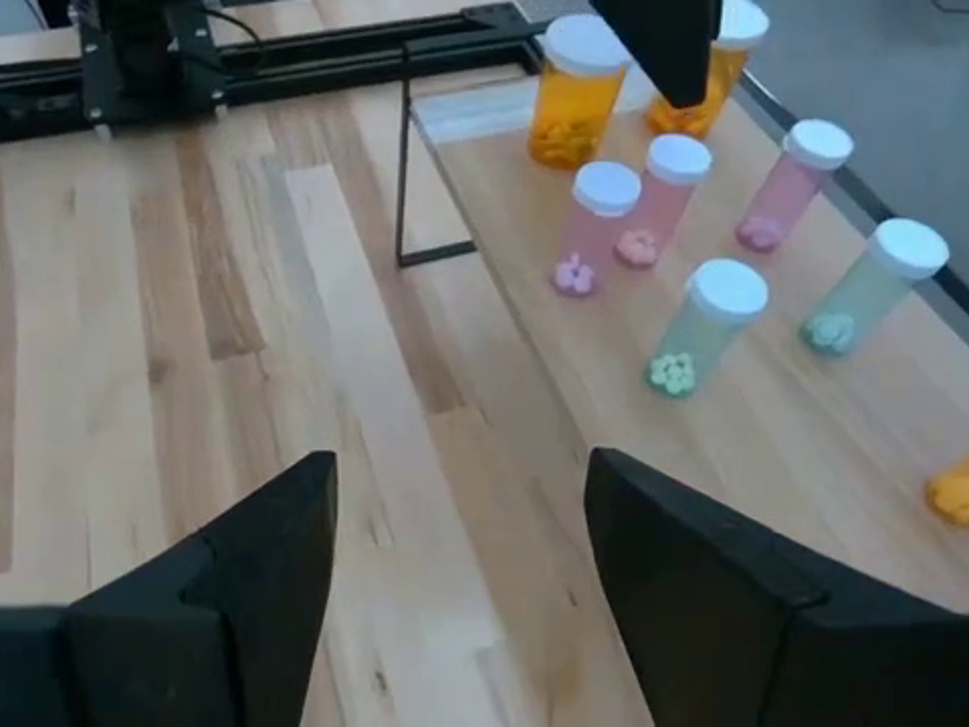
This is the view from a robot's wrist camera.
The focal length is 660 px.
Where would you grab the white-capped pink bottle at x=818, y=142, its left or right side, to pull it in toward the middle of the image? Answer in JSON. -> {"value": "left"}
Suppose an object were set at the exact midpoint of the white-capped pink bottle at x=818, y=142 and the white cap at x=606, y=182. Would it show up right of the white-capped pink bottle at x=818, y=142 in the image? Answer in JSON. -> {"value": "no"}
